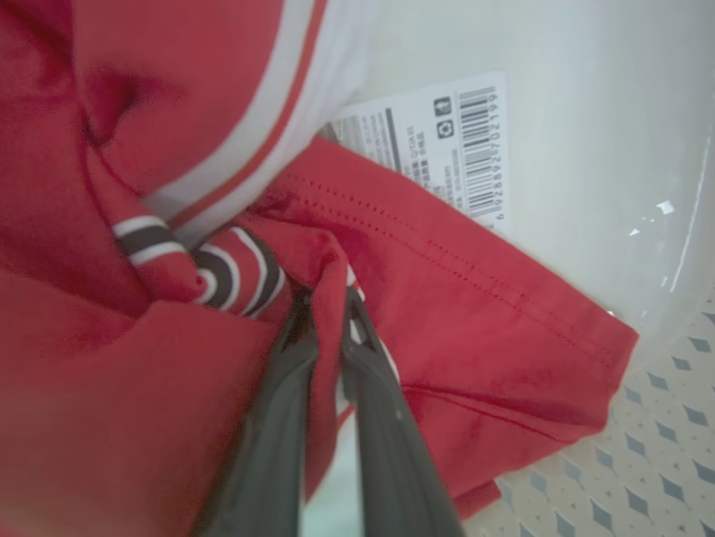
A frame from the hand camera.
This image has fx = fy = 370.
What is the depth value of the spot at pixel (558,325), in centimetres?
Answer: I'd estimate 16.3 centimetres.
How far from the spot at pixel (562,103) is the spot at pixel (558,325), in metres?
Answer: It comes to 0.090 metres.
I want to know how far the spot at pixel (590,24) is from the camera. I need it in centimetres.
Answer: It's roughly 12.8 centimetres from the lens.
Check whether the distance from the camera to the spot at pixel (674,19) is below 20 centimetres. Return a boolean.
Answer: True
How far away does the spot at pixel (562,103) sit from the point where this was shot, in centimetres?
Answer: It's 13.8 centimetres away.
